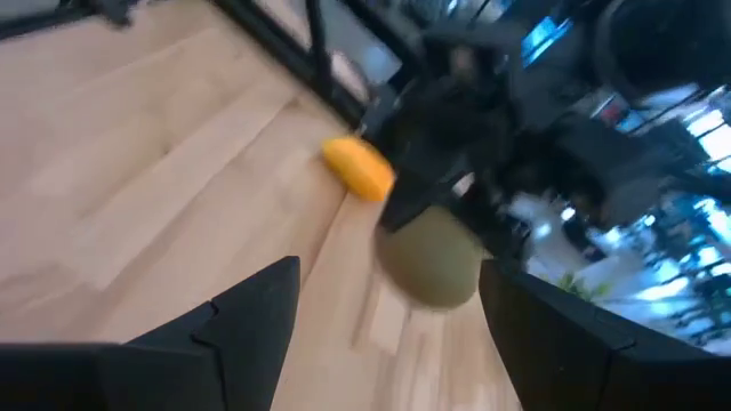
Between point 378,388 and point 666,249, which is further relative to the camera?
point 666,249

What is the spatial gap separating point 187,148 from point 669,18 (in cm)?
38.3

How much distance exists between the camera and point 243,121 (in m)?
0.45

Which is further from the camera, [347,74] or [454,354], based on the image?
[347,74]

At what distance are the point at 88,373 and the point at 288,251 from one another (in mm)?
361

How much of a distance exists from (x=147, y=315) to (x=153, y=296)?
15 millimetres

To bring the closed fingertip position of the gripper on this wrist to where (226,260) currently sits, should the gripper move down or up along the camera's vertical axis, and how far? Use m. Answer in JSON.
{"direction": "down", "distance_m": 0.030}

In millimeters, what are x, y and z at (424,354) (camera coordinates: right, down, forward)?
(75, 178, 447)

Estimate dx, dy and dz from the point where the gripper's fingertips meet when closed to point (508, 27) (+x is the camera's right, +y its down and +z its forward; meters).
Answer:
(0.054, -0.098, 0.052)

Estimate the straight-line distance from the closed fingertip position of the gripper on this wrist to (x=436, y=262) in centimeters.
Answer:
8.8

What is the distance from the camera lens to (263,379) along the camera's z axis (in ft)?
0.26

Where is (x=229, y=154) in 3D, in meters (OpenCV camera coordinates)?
(-0.146, -0.058, 0.406)

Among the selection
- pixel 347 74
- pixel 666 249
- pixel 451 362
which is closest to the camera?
pixel 451 362

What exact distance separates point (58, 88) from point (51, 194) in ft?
0.36

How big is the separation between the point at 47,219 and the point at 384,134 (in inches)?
17.53

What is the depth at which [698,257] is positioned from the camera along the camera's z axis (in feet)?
12.87

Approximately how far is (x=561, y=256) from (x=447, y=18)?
384.2 cm

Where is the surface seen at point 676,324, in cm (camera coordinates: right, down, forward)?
(346.0, 128.9, 403.2)

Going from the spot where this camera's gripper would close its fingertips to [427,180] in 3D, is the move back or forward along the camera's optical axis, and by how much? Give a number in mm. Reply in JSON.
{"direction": "forward", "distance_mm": 88}

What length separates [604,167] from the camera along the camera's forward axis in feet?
0.63

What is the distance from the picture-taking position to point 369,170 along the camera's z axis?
49.6cm

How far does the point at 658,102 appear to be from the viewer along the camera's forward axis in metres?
0.21

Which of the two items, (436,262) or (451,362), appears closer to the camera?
(436,262)

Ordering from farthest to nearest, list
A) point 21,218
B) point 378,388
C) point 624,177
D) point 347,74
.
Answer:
point 347,74 → point 378,388 → point 21,218 → point 624,177

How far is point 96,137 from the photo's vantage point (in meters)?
0.32

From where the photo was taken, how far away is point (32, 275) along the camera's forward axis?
0.793ft

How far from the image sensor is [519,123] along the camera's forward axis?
205 mm
